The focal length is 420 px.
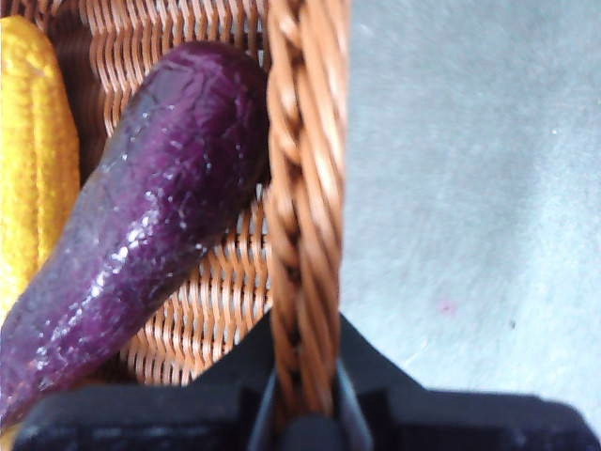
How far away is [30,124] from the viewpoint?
18.3cm

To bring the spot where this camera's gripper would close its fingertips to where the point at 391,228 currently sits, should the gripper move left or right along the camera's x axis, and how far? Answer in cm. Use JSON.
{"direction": "right", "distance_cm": 5.2}

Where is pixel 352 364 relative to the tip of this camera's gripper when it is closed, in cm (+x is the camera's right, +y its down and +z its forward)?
(0.9, 0.3, -4.5)

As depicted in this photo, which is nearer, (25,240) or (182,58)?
(182,58)

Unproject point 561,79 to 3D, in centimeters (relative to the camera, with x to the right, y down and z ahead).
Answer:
(14.0, -8.0, 23.5)

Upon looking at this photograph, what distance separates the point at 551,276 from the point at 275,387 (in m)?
0.217

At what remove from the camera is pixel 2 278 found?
18.2 cm

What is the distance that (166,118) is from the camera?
0.123 metres

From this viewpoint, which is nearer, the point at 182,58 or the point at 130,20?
the point at 182,58

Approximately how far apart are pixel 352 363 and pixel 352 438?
1.7 centimetres

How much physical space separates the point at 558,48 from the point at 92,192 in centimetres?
24.5

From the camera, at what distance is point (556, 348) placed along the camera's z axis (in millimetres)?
247

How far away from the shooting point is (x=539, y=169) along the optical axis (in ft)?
0.792

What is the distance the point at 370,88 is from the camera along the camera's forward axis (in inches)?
10.29

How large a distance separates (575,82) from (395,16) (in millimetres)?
107

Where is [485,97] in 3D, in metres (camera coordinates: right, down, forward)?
(0.103, -0.073, 0.246)

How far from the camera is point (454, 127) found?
251 millimetres

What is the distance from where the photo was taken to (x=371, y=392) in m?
0.068

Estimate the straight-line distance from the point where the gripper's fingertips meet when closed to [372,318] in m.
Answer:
0.152

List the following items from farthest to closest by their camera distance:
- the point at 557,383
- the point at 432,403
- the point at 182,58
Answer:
the point at 557,383 > the point at 182,58 > the point at 432,403

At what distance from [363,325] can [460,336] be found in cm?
5.9

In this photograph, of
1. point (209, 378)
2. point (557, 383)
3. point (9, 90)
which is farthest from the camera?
point (557, 383)

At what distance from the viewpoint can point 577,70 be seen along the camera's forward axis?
0.233 meters

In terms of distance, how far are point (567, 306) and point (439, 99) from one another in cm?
14.1

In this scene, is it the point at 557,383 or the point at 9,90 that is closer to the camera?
the point at 9,90

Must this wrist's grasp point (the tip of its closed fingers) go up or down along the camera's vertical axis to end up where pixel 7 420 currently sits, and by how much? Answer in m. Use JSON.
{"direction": "down", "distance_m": 0.049}

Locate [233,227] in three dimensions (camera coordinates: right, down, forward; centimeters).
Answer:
(-3.1, 0.2, 17.3)
